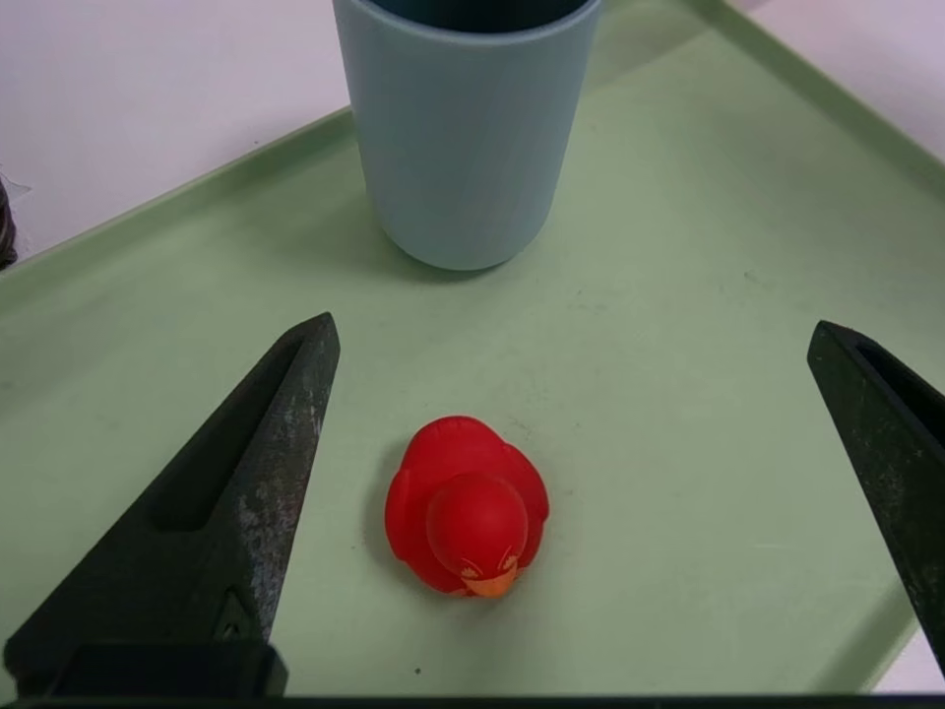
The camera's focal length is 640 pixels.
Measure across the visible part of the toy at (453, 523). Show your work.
True size ≈ 4.4 cm
Endpoints: (415, 572), (513, 447)
Size in the image = √((513 − 415)² + (572 − 447)²) = 159 px
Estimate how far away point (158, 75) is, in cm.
27.3
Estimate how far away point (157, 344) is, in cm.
21.4
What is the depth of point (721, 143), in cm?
28.5
